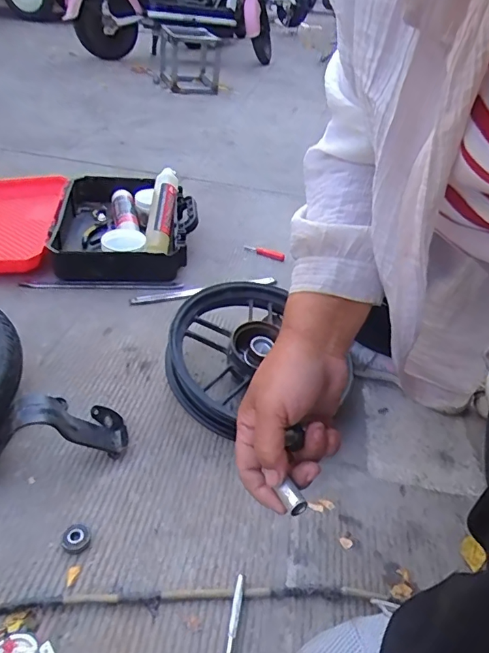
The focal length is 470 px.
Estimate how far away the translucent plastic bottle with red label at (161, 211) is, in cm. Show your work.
Opposite edges: (168, 167), (155, 253)
True size ≈ 18.4 cm
Size in the image = √((168 - 155)² + (253 - 167)²) = 87 px
Depth = focal length · true size / size in the image = 470 · 18.4 / 87 = 99.4 cm
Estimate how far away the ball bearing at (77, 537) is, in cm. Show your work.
Opposite edges: (76, 524), (76, 554)
True size ≈ 3.2 cm
Size in the image = 554 - 524 = 30 px
Depth = focal length · true size / size in the image = 470 · 3.2 / 30 = 50.1 cm
